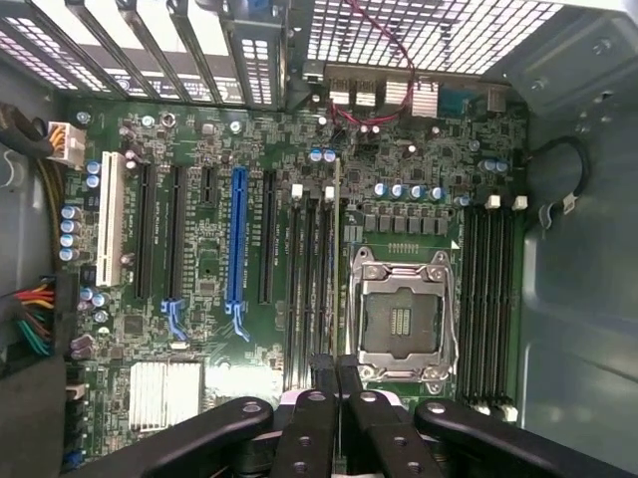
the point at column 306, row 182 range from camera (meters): 0.27
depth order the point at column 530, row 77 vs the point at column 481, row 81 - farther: point at column 481, row 81
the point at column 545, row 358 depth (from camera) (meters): 0.26
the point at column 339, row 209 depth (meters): 0.27
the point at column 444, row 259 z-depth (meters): 0.28
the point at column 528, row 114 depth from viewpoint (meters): 0.29
